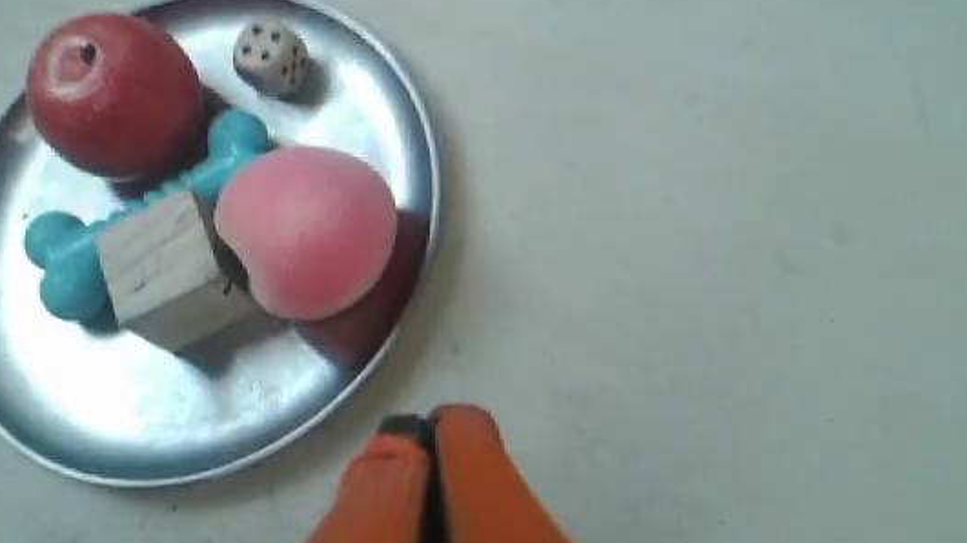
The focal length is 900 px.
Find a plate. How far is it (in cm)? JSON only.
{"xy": [110, 410], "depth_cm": 43.6}
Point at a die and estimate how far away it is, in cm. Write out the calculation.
Location: (272, 61)
Endpoints: (242, 32), (303, 81)
Apparent size = sqrt((303 - 242)**2 + (81 - 32)**2) = 78 px
Physical size ~ 4.0 cm
Distance = focal length * physical size / apparent size = 900 * 4.0 / 78 = 46.2 cm
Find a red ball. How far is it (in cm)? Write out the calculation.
Location: (115, 88)
Endpoints: (28, 96), (201, 96)
Apparent size = 201 - 28 = 173 px
Physical size ~ 8.1 cm
Distance = focal length * physical size / apparent size = 900 * 8.1 / 173 = 42.1 cm
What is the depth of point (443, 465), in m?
0.10
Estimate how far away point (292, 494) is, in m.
0.41
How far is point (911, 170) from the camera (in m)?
0.40
